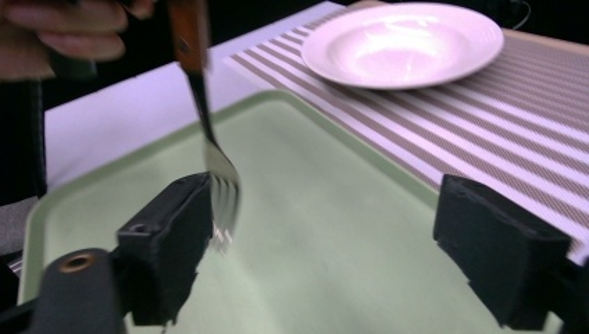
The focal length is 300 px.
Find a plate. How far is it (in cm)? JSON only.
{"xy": [402, 45], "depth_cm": 37.7}
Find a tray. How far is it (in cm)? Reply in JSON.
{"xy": [334, 267], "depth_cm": 19.3}
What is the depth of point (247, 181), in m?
0.261
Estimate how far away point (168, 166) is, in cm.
29.4
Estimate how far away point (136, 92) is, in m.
0.430
